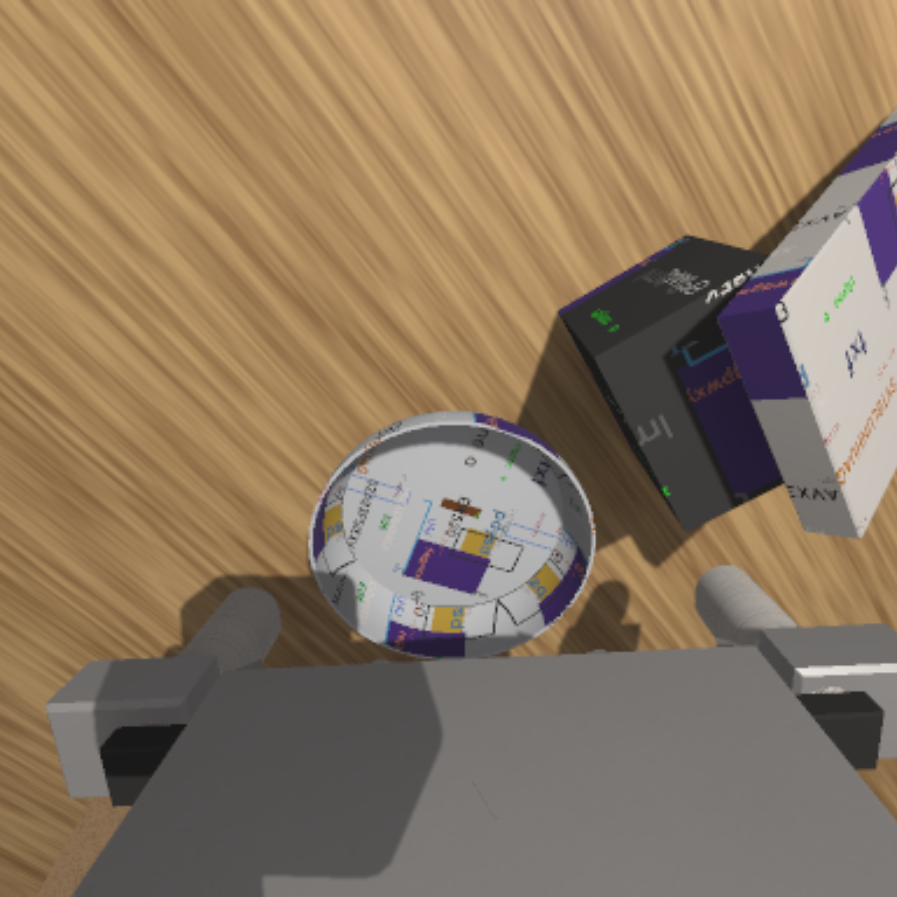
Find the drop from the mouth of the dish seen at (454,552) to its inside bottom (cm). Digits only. 1.9
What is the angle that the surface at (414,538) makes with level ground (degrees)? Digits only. 0
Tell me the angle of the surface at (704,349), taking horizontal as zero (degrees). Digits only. 0
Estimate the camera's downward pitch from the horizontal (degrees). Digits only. 65
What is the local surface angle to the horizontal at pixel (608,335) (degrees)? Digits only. 89
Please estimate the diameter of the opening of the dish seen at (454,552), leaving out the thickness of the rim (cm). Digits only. 8.3
